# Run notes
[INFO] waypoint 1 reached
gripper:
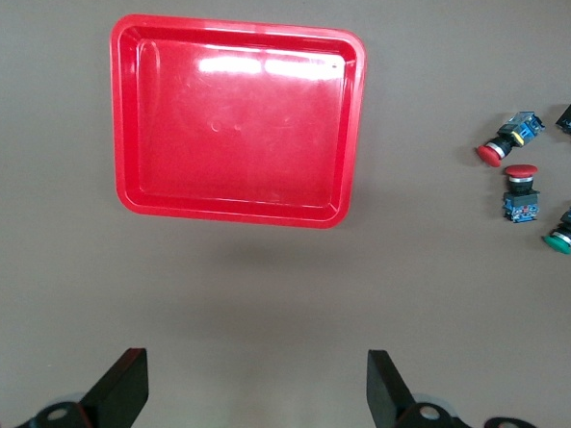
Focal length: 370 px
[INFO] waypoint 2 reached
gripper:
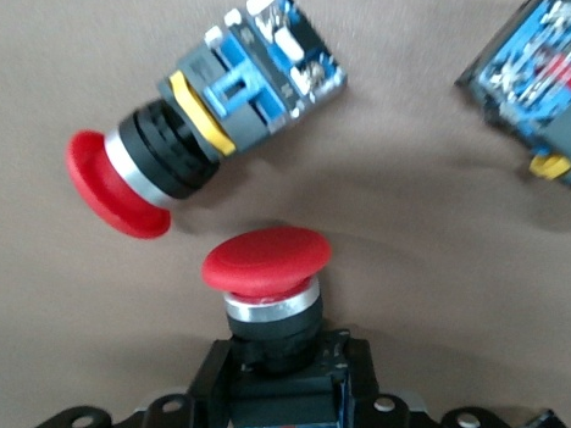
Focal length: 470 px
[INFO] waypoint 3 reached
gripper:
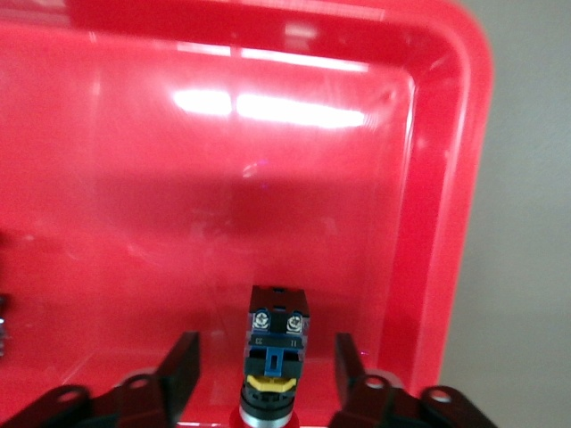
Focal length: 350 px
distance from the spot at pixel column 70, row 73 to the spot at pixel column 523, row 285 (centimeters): 27.3
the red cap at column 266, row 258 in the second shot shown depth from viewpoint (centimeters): 14.0
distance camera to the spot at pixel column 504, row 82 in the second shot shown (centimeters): 12.0
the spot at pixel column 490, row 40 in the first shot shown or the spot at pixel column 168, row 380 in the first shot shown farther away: spot at pixel column 168, row 380 in the first shot shown
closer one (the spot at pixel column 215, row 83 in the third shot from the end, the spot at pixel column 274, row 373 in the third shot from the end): spot at pixel column 215, row 83 in the third shot from the end
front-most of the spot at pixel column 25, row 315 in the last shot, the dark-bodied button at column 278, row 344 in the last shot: dark-bodied button at column 278, row 344 in the last shot
